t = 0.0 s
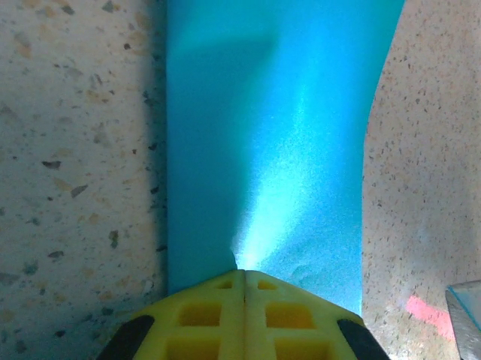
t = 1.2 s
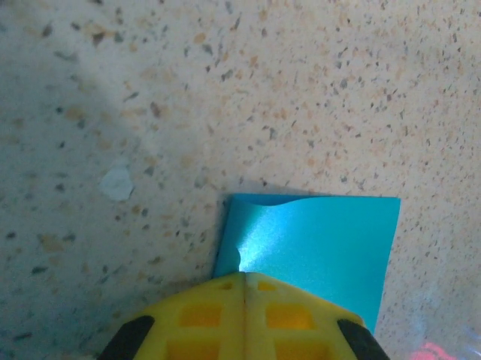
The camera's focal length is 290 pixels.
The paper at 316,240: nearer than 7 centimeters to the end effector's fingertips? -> Yep.
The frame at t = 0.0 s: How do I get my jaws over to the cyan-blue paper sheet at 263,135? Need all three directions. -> Right by 0.6 centimeters, then up by 4.3 centimeters, then forward by 2.3 centimeters.
